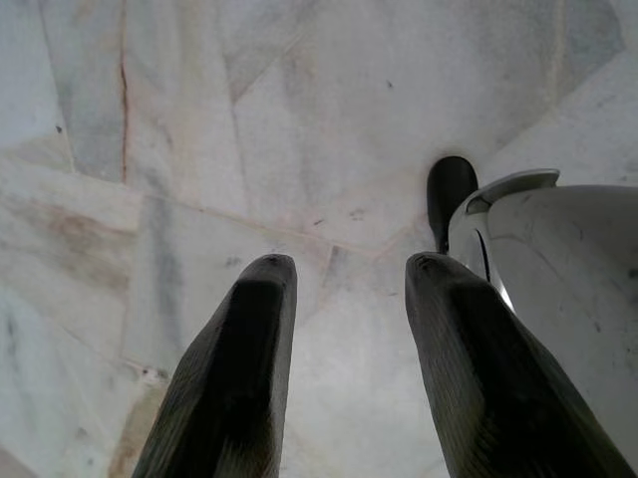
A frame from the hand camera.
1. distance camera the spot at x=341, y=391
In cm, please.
Looks like 67.3 cm.
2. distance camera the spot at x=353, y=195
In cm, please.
Looks like 63.0 cm.
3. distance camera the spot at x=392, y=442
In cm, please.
Looks like 66.6 cm.
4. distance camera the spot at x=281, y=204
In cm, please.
Looks like 65.7 cm.
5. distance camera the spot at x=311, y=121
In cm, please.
Looks like 62.7 cm.
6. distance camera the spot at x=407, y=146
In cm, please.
Looks like 60.2 cm.
